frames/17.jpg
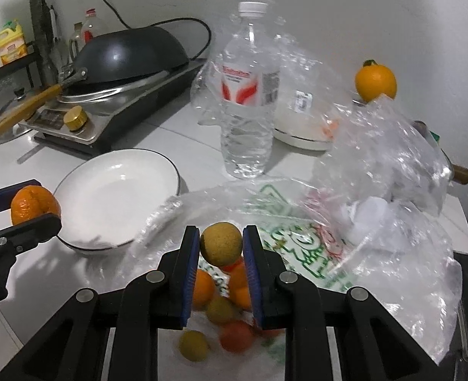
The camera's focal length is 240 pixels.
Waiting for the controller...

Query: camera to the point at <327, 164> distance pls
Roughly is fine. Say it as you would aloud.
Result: twenty-four centimetres
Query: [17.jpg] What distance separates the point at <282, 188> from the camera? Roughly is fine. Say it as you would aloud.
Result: twenty-six centimetres
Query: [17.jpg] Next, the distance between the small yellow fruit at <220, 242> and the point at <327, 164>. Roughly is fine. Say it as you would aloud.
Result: eighteen centimetres
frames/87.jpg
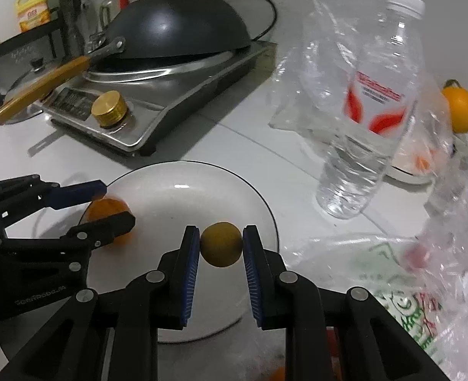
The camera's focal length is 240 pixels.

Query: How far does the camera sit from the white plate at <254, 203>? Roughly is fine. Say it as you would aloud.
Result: twenty-one centimetres
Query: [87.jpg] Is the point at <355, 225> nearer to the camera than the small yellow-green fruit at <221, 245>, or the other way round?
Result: the small yellow-green fruit at <221, 245>
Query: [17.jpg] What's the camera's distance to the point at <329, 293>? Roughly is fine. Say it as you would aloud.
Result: eight centimetres
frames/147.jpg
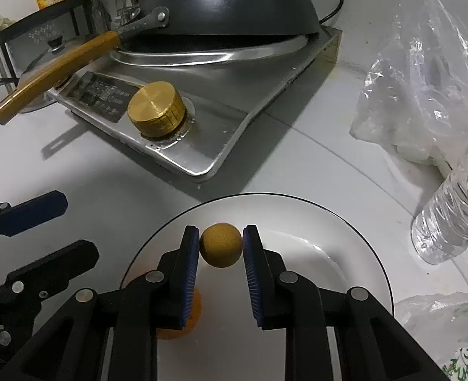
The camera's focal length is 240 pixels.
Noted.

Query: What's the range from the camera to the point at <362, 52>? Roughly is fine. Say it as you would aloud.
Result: thirty-six centimetres
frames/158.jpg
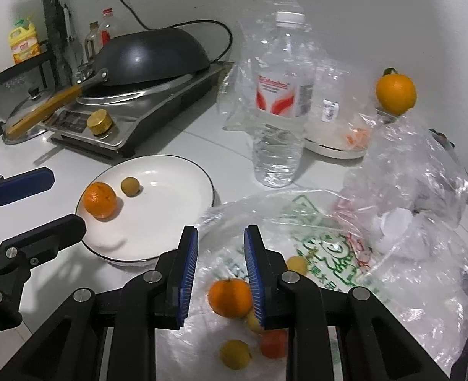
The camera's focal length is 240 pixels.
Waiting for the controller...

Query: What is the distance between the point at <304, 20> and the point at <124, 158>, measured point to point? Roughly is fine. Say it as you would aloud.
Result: thirty-five centimetres
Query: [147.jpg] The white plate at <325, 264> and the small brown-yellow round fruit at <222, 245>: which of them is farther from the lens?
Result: the white plate
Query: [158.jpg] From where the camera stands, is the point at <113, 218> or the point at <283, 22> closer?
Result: the point at <283, 22>
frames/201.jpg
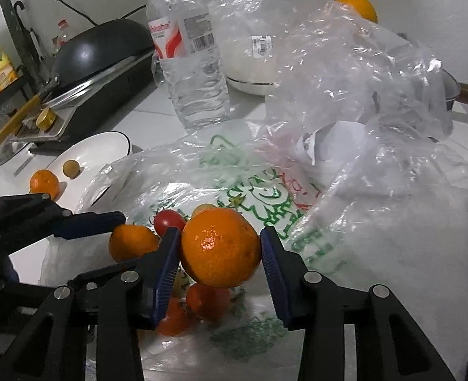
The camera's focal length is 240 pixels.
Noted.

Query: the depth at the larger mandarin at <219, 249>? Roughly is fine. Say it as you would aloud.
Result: ten centimetres
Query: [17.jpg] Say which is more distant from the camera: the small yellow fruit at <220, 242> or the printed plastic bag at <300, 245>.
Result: the printed plastic bag
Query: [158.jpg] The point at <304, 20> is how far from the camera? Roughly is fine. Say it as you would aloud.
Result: nineteen centimetres
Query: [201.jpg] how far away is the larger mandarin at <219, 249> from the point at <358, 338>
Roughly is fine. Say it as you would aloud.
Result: seven centimetres
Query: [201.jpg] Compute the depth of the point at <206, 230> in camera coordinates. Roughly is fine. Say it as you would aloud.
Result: eleven centimetres
